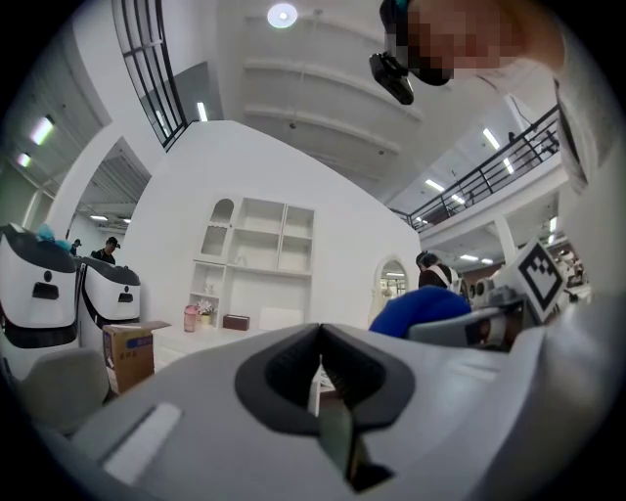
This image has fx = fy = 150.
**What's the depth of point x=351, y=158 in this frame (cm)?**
494.1 cm

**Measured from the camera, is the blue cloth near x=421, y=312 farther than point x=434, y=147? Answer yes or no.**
no

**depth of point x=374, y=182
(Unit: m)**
5.768 m

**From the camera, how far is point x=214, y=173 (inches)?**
58.9 in

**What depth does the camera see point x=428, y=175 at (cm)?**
466.6 cm

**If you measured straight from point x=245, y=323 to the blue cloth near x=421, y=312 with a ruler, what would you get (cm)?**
126.9 cm

